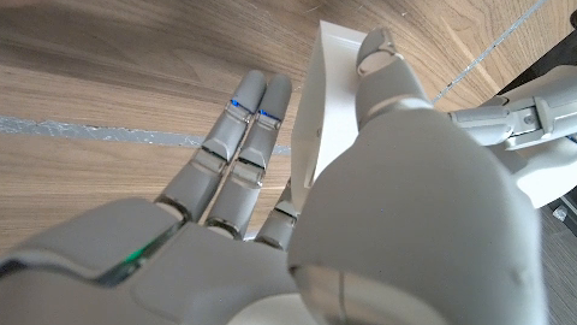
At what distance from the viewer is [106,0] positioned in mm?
192

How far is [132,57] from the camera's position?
0.743 feet

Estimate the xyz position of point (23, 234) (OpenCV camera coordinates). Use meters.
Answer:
(-0.323, 0.081, 0.318)

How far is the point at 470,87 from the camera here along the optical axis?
1.787 ft

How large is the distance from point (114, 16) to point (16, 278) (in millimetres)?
203

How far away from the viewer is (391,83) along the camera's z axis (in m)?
0.091

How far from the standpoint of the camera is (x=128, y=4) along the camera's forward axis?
19.9 cm

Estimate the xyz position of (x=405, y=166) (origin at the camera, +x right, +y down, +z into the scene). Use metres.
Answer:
(0.028, 0.001, 0.065)

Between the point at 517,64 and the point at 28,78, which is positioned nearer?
the point at 28,78

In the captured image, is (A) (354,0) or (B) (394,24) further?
(B) (394,24)

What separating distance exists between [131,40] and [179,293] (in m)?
0.220

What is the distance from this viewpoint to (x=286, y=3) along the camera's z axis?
0.251 metres

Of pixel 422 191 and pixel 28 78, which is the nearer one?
pixel 422 191

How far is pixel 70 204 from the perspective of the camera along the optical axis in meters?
0.315

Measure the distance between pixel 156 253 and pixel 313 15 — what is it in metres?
0.262

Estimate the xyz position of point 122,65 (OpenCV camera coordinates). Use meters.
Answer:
(-0.138, -0.073, 0.228)

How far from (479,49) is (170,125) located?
481 mm

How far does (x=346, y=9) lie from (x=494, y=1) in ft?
0.789

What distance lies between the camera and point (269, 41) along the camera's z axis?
0.893 feet

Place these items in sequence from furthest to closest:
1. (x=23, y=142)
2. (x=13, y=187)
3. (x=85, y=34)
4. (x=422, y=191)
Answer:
1. (x=13, y=187)
2. (x=23, y=142)
3. (x=85, y=34)
4. (x=422, y=191)

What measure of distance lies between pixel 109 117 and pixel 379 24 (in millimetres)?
298

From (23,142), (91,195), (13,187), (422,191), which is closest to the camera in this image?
(422,191)

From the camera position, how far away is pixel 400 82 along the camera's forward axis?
0.090 meters
